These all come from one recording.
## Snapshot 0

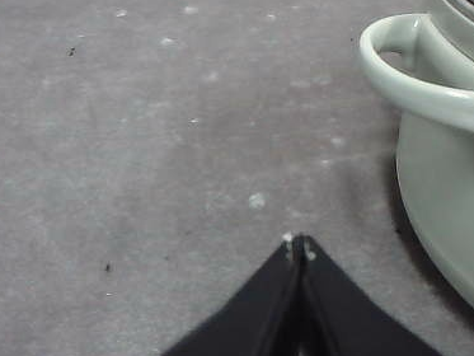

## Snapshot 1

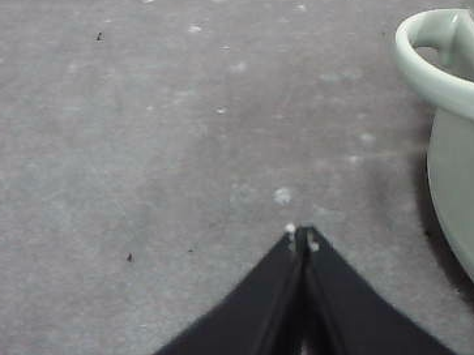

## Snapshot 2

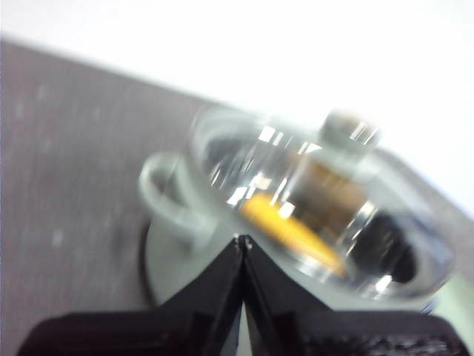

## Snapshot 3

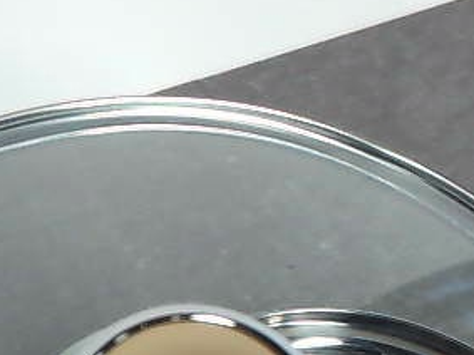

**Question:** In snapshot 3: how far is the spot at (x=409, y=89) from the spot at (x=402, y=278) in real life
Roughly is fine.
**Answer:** 65 centimetres

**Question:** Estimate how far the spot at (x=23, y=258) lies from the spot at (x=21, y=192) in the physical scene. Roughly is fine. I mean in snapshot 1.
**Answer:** 5 centimetres

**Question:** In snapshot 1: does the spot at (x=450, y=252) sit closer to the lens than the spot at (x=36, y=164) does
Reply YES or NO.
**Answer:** YES

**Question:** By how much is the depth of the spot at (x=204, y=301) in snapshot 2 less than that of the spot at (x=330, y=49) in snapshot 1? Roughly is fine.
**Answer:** 38 centimetres

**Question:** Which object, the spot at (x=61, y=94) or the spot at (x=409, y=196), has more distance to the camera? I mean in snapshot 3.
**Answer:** the spot at (x=61, y=94)

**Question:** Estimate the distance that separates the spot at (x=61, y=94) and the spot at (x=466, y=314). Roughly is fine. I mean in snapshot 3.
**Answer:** 63 centimetres

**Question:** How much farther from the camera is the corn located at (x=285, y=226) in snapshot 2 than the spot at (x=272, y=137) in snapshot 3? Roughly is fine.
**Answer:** 8 centimetres

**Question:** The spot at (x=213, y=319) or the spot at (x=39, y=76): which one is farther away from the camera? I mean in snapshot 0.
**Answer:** the spot at (x=39, y=76)

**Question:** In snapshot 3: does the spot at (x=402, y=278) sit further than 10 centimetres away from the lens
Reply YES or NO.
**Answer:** YES

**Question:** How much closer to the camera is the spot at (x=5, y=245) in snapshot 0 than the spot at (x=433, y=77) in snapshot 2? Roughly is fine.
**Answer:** 66 centimetres

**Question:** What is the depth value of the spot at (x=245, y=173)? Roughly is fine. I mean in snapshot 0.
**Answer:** 35 centimetres

